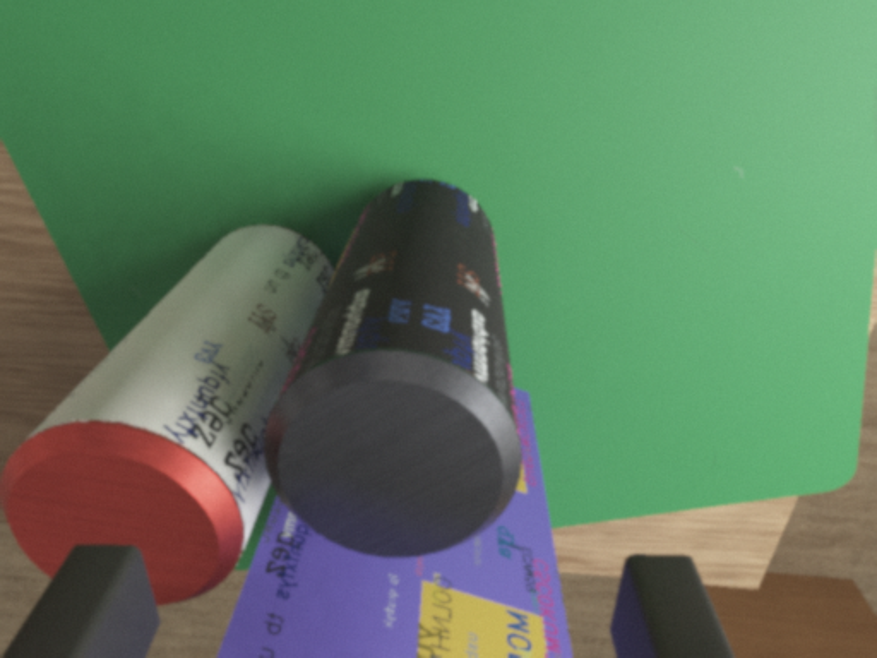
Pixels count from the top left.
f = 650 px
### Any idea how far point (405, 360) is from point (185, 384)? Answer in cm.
6

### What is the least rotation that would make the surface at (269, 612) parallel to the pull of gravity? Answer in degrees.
0

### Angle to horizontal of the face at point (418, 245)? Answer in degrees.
90

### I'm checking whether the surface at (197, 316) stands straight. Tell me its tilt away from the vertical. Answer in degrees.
0

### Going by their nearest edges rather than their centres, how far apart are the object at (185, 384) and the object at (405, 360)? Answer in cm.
1

